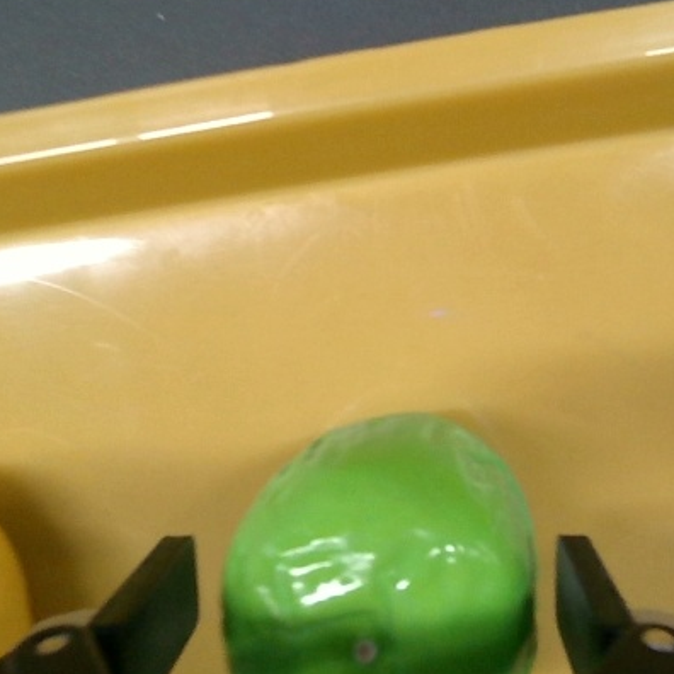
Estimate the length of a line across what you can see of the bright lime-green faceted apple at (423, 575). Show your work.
Actual span ≈ 6.4 cm
Endpoints: (223, 575), (536, 575)
Apparent span = 536 - 223 = 313 px
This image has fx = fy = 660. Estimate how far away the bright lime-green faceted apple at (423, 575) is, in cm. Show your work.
Depth = focal length * actual span / apparent span = 660 * 6.4 / 313 = 13.5 cm
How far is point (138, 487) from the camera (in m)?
0.19
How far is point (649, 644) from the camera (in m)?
0.10
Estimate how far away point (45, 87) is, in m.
0.18
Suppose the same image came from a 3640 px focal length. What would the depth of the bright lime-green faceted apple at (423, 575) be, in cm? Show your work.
Depth = focal length * actual span / apparent span = 3640 * 6.4 / 313 = 74.4 cm
